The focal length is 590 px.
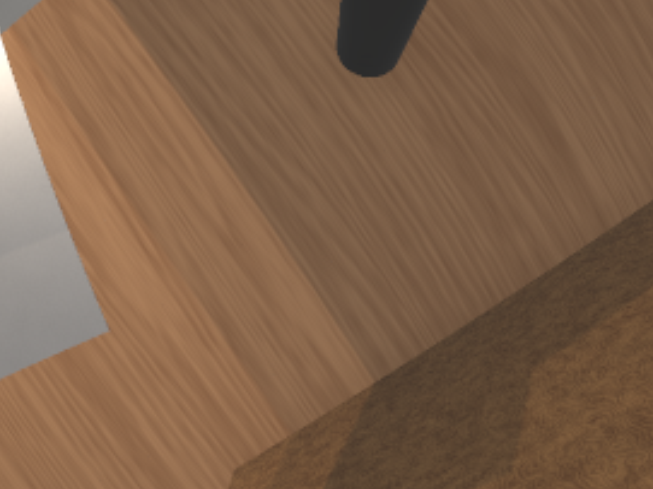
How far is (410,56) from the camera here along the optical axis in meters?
0.809

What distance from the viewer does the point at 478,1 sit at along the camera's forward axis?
0.808 meters

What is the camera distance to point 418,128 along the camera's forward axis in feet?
2.661

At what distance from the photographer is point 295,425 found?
0.818m

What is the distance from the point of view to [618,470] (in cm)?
32.2

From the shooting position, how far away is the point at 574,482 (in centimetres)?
33.8

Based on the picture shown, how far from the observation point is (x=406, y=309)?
817 mm

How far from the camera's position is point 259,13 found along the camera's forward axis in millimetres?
804
